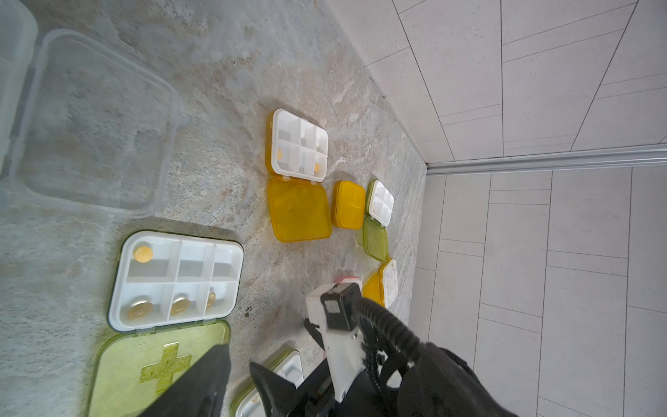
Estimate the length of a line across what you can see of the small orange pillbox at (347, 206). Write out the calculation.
Physical size ≈ 6.9 cm
Edge pixels: (346, 228), (350, 181)
Size in the image = √((350 - 346)² + (228 - 181)²) = 47 px
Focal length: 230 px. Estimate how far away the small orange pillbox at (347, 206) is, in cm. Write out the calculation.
Depth = focal length · physical size / size in the image = 230 · 6.9 / 47 = 33.8 cm
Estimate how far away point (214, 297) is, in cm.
21.1
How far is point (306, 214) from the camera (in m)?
0.290
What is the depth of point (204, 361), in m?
0.080
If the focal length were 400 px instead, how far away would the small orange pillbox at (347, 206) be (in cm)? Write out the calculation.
Depth = focal length · physical size / size in the image = 400 · 6.9 / 47 = 58.7 cm
